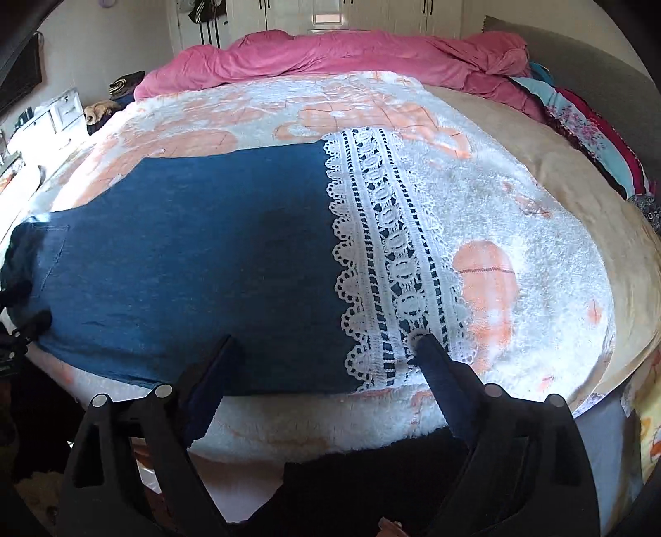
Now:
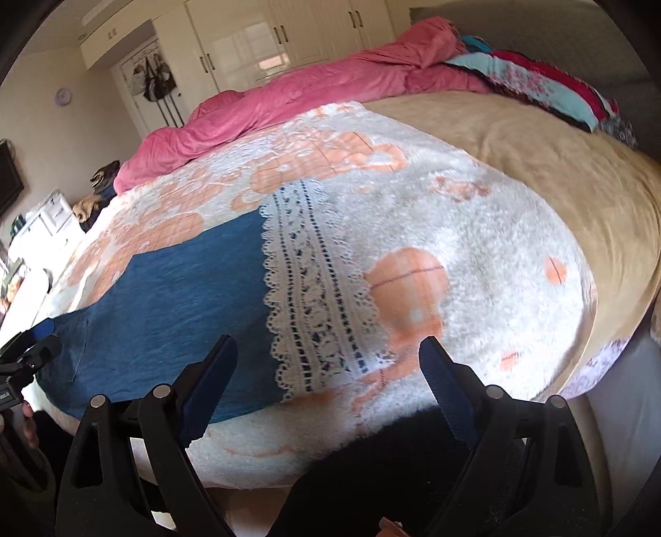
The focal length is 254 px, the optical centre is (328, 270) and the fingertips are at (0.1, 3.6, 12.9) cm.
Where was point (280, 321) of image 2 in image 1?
[354, 288]
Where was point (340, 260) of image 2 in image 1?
[432, 235]
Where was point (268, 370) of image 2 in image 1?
[335, 348]
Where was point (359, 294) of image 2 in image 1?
[456, 286]
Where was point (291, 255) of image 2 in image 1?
[366, 207]
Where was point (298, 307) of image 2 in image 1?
[381, 279]
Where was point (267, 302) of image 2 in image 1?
[337, 258]
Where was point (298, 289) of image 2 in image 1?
[380, 254]
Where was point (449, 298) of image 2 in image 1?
[519, 307]
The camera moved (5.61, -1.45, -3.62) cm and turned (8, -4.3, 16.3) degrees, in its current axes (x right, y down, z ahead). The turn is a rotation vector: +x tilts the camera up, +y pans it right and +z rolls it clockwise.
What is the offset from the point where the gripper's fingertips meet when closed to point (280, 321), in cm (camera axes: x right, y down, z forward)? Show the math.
Match in image 1: (354, 288)
Lens distortion: small
With the camera's turn undone = (354, 288) rotated by (-8, 4.3, -16.3) degrees = (383, 313)
Shift in x = 383 - 280 = 103 px
Pixels from centre = 383 - 328 = 55 px
Depth = (focal length × move right - pixels from centre × move ahead) / shift = (254 × 5.61 - 55 × (-3.62)) / 103 = (1424.94 - (-199.1)) / 103 = 1624.04 / 103 = 15.8 cm
Right of the camera = (x - centre x) × depth / focal length = (280 - 328) × 15.8 / 254 = -3.0 cm
Down from the camera = (y - centre y) × depth / focal length = (321 - 270) × 15.8 / 254 = 3.2 cm
Offset = (right, down, depth) - fingertips = (-3.0, 3.2, 15.8) - (0.1, 3.6, 12.9) = (-3.1, -0.4, 2.9) cm
Between the fingers? no
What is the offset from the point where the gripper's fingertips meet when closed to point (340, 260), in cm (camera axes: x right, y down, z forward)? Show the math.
Match in image 1: (432, 235)
Lens distortion: small
With the camera's turn undone = (432, 235) rotated by (-8, 4.3, -16.3) degrees = (443, 239)
Shift in x = 443 - 340 = 103 px
Pixels from centre = 443 - 328 = 115 px
Depth = (focal length × move right - pixels from centre × move ahead) / shift = (254 × 5.61 - 115 × (-3.62)) / 103 = (1424.94 - (-416.3)) / 103 = 1841.24 / 103 = 17.9 cm
Right of the camera = (x - centre x) × depth / focal length = (340 - 328) × 17.9 / 254 = 0.8 cm
Down from the camera = (y - centre y) × depth / focal length = (260 - 270) × 17.9 / 254 = -0.7 cm
Offset = (right, down, depth) - fingertips = (0.8, -0.7, 17.9) - (0.1, 3.6, 12.9) = (0.7, -4.3, 5.0) cm
Between the fingers? no
